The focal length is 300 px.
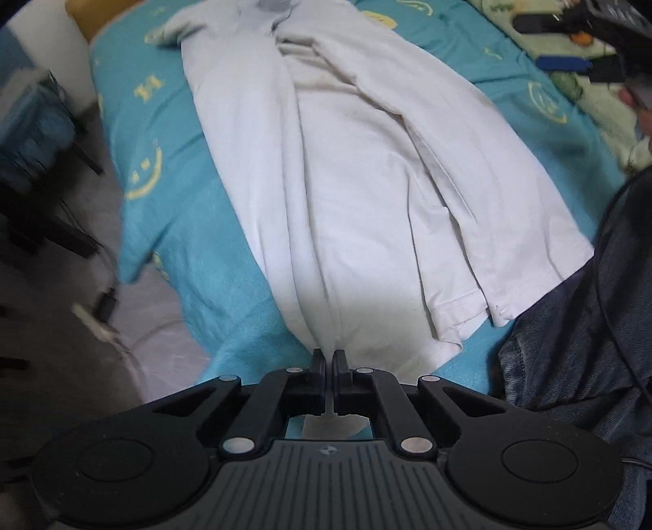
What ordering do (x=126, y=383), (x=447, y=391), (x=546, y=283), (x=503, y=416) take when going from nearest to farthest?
(x=503, y=416)
(x=447, y=391)
(x=546, y=283)
(x=126, y=383)

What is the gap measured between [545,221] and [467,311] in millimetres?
116

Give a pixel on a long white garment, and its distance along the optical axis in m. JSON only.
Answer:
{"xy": [358, 171], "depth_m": 0.237}

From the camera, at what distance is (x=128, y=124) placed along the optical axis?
0.317 metres

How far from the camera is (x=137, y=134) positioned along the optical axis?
0.308m

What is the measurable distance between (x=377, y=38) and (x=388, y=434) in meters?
0.389

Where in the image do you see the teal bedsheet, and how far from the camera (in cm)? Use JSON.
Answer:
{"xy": [191, 228], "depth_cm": 26.3}

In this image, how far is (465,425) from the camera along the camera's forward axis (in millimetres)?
64

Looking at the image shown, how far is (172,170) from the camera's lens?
0.274 m

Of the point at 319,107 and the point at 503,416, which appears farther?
the point at 319,107

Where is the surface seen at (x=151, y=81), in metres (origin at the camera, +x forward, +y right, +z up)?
(0.320, -0.267, 0.302)

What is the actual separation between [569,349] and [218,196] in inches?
13.13

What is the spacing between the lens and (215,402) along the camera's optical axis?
7.9 centimetres

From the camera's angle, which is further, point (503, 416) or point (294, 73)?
point (294, 73)

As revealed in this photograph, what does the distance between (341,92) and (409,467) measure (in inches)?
12.34

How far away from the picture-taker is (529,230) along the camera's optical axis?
21.0 cm

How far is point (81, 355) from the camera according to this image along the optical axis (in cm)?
60.9

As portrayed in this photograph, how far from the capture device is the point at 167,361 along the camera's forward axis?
1.989 feet

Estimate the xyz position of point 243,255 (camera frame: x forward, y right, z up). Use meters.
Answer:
(0.247, -0.073, 0.024)
